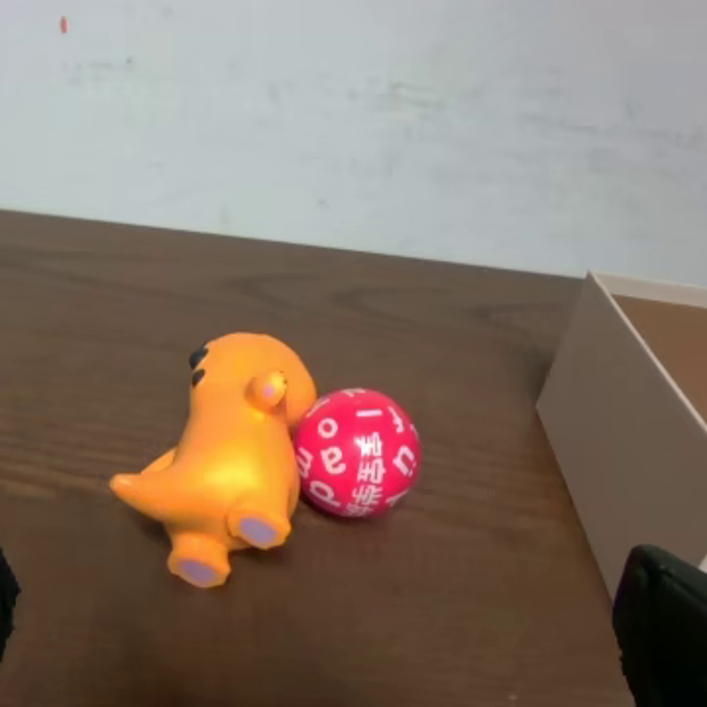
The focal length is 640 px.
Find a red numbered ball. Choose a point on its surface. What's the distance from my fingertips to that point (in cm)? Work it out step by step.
Where the fingertips would meet: pixel (298, 581), depth: about 9.5 cm
Red numbered ball: pixel (358, 440), depth: about 29.2 cm
Ahead = object depth - fingertip depth = 29.2 - 9.5 = 19.7 cm
Right of the fingertips: about 2.5 cm
Down from the fingertips: about 0.5 cm
Straight-line distance = sqrt(ahead^2 + right^2 + down^2) = sqrt(19.7^2 + 2.5^2 + 0.5^2) = 19.9 cm
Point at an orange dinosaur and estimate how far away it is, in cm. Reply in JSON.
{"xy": [217, 489], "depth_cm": 25.3}
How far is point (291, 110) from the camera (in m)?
0.547
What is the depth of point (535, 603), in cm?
29.5
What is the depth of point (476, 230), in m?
0.602
